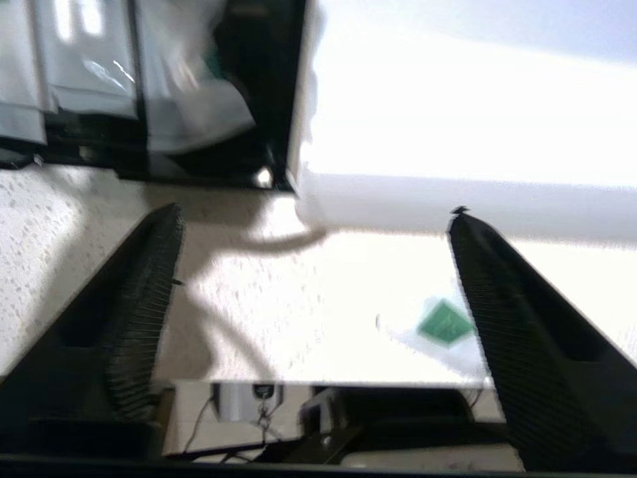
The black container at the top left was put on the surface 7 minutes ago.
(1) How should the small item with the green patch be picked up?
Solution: Gently, by its edges
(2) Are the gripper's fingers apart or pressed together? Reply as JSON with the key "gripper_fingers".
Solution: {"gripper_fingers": "apart"}
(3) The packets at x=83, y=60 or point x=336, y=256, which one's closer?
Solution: The packets at x=83, y=60
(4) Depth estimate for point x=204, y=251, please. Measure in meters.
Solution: 0.278 meters
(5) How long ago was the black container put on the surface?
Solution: It was put there 7 minutes ago.
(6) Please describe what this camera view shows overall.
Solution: Two dark gripper fingers reach over a pale, speckled surface. A black container holding clear plastic packets is at the top left, and a large white object is at the top right. A small clear item with a green patch lies near the right finger, and dark objects and cables are visible past the surface's edge at the bottom.
